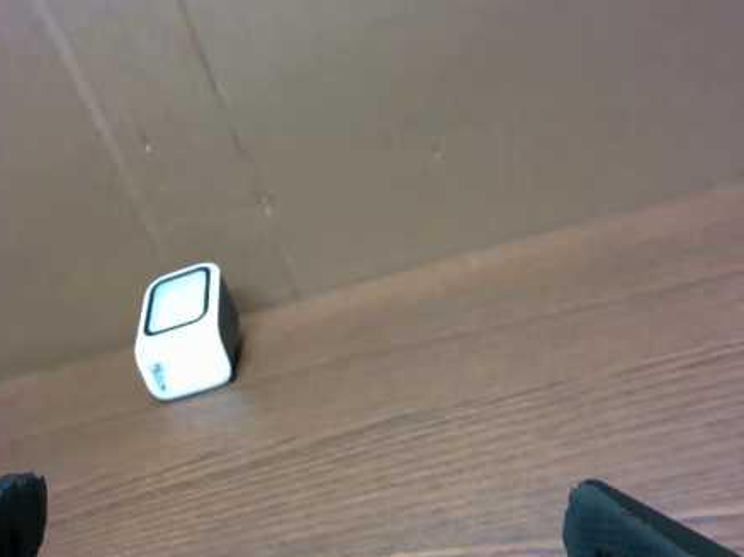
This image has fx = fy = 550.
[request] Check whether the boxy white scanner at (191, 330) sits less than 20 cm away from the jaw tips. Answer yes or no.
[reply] No
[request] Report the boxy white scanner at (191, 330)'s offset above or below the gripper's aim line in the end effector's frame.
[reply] 17.0 cm down
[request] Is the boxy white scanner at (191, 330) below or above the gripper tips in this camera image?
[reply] Above
